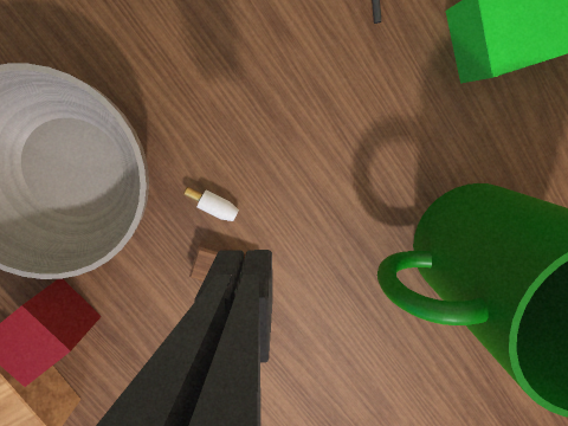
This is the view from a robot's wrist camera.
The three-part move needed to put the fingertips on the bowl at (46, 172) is 5.0 inches left, 1.1 inches up and 3.5 inches forward.
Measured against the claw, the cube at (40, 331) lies left.
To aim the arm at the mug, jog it 4.1 inches right and 0.2 inches down.
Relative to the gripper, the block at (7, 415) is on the left.
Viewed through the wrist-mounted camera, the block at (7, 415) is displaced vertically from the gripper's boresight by 4.6 inches down.
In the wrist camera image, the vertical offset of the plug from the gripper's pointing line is 0.3 inches up.
